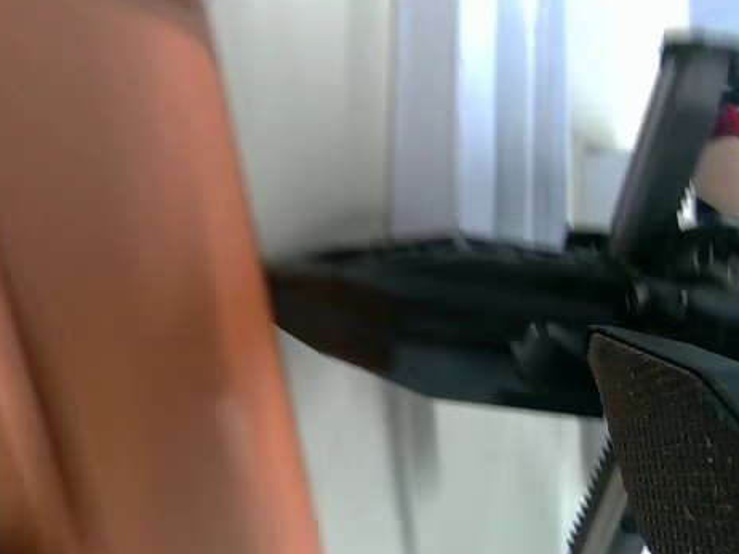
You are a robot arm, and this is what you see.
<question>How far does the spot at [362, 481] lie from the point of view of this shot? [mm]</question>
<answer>158 millimetres</answer>
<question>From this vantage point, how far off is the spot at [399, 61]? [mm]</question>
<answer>176 millimetres</answer>
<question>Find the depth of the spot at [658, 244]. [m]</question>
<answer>0.15 metres</answer>
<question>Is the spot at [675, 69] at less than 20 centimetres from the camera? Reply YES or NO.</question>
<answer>YES</answer>
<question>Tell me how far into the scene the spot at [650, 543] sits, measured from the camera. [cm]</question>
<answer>8 centimetres</answer>
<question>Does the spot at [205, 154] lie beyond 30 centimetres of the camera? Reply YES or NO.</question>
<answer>NO</answer>
